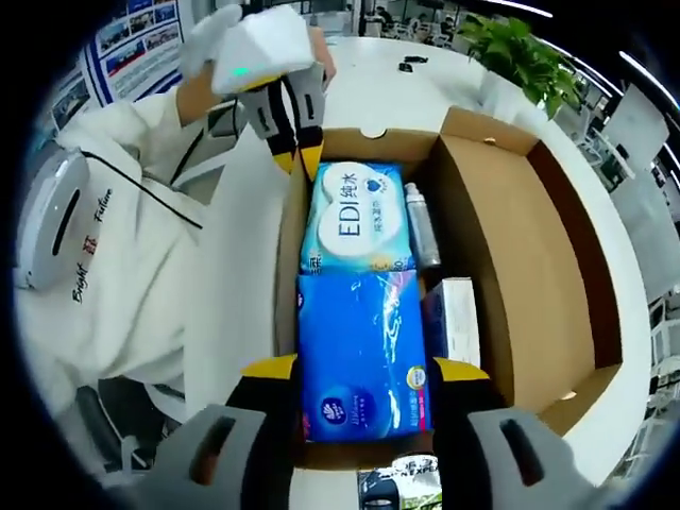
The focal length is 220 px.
- depth at the spot at pixel 341,259: 0.182 meters
- the spot at pixel 265,373 z-depth: 0.083 meters
- the spot at pixel 355,155 observed depth: 0.236 meters
- camera-nearest of the spot at pixel 196,256 and the spot at pixel 336,436: The spot at pixel 336,436
- the spot at pixel 404,107 camera depth: 0.402 meters
- the spot at pixel 196,256 / the spot at pixel 214,279 distance: 0.051 meters
- spatial distance the spot at pixel 355,155 to the spot at pixel 265,373: 0.231 meters
